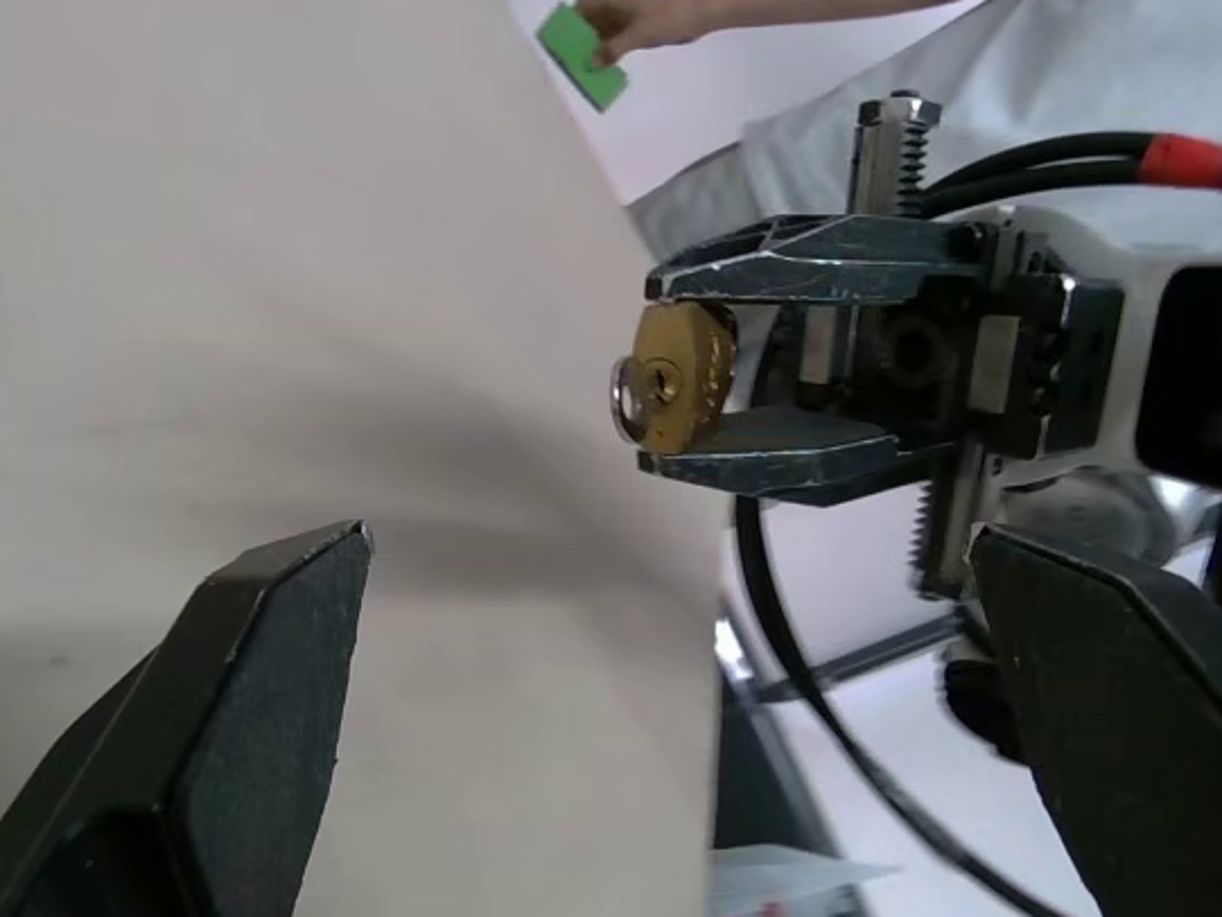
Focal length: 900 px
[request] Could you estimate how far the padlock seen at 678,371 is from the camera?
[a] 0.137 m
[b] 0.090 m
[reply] [a] 0.137 m
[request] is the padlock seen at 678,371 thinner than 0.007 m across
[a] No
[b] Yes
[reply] [a] No
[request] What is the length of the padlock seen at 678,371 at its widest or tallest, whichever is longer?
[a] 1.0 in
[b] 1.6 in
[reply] [a] 1.0 in
